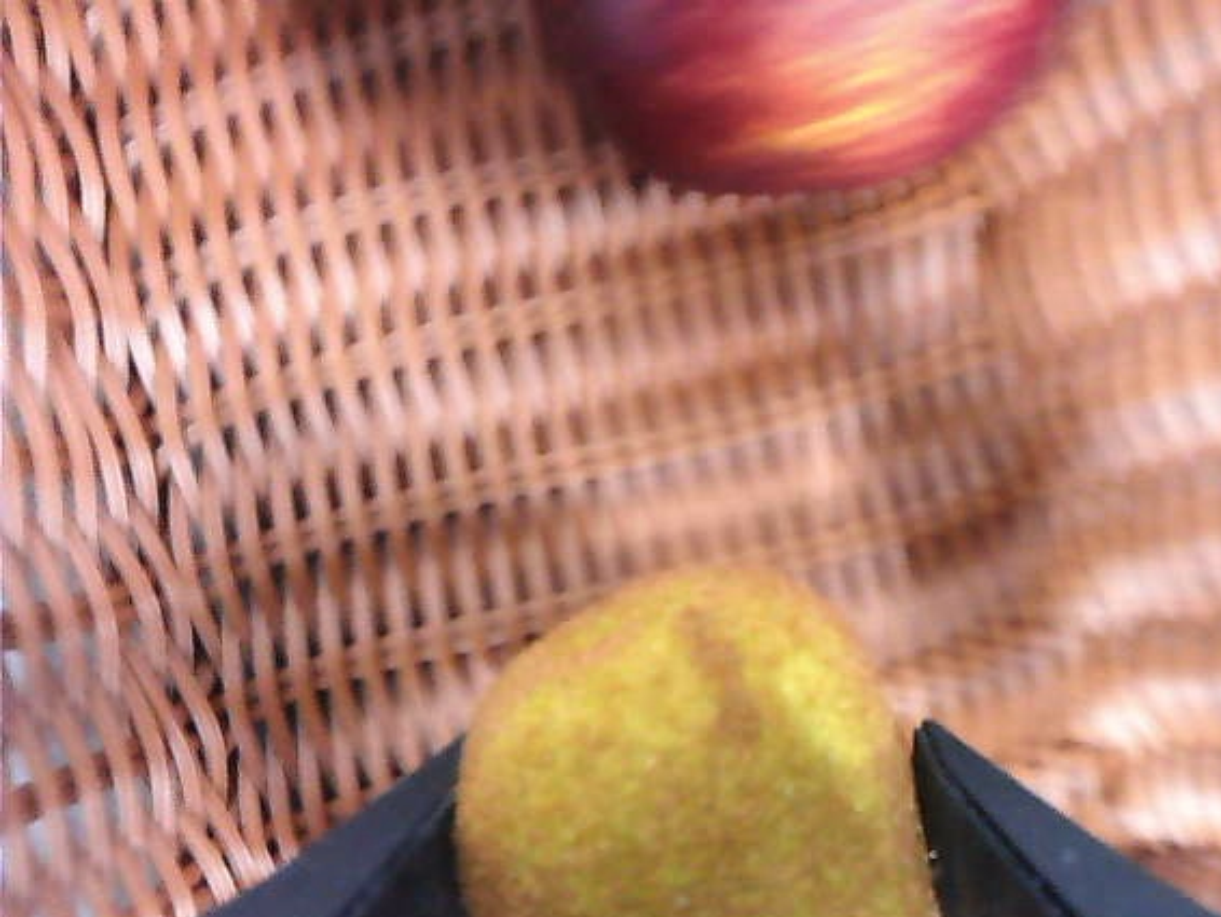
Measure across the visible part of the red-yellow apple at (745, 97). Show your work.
Physical span ≈ 5.5 cm
Edges: (579, 97), (1014, 97)
Apparent span = 1014 − 579 = 435 px
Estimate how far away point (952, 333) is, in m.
0.160
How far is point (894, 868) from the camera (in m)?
0.103
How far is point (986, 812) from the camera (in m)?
0.097
